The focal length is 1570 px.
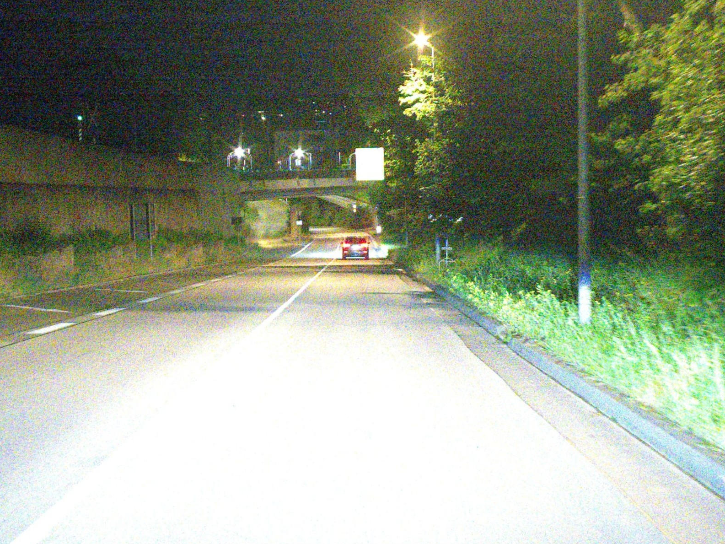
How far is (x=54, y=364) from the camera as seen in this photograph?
18401 mm

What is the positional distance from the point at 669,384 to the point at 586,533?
4.84 m

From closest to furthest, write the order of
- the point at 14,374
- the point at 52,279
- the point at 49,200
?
1. the point at 14,374
2. the point at 52,279
3. the point at 49,200

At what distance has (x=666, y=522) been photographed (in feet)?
27.8

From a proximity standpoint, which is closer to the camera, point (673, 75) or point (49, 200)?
point (673, 75)

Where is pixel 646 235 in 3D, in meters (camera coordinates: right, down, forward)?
(5.01, -0.64, 27.58)

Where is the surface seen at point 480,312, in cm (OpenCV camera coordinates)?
(229, 79, 3047)

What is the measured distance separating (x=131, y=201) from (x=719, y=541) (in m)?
72.6

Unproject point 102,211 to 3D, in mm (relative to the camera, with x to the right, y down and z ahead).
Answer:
(-11613, -2683, 69933)

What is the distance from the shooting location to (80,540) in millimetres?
7943

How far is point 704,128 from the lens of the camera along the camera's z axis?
15137mm

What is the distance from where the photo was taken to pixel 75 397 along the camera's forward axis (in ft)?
48.9

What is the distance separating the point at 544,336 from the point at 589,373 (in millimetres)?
4763

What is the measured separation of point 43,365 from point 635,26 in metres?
12.5

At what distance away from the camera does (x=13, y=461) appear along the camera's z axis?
10.7 m

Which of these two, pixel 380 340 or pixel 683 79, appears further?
pixel 380 340

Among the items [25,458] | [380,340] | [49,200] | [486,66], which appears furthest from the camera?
[49,200]

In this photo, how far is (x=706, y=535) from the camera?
809 centimetres

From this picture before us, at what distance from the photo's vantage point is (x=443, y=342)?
22.9 metres

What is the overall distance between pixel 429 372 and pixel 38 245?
3221 cm

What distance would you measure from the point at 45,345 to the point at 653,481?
13313 millimetres

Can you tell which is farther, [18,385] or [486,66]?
[486,66]

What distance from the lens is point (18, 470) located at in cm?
1026
